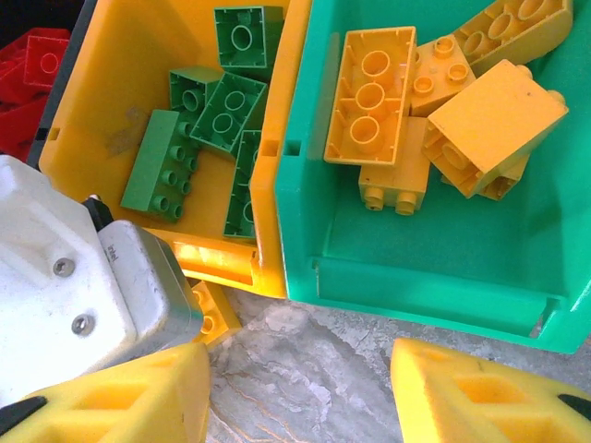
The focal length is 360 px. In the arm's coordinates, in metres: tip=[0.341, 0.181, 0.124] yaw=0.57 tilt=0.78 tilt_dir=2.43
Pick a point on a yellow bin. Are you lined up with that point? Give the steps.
Yellow bin: at (138, 39)
Where the gripper would land if it went straight down: (354, 345)
Gap right in the picture ≈ -0.097 m
Gap up in the picture ≈ 0.162 m
Picture right, in the arm's axes = (cos(yaw), sin(yaw)) = (cos(0.57), sin(0.57)) = (0.842, 0.540)
Picture up, in the arm's axes = (-sin(yaw), cos(yaw)) = (-0.540, 0.842)
Move = gap right × picture right + gap up × picture up = -0.097 × (0.842, 0.540) + 0.162 × (-0.540, 0.842) = (-0.169, 0.084) m
Target = tip + move = (0.341, 0.181) + (-0.169, 0.084) = (0.172, 0.265) m
Length of the move = √((-0.169)² + 0.084²) = 0.189 m
Lined up (within 0.02 m)? 0.189 ≥ 0.02, so no
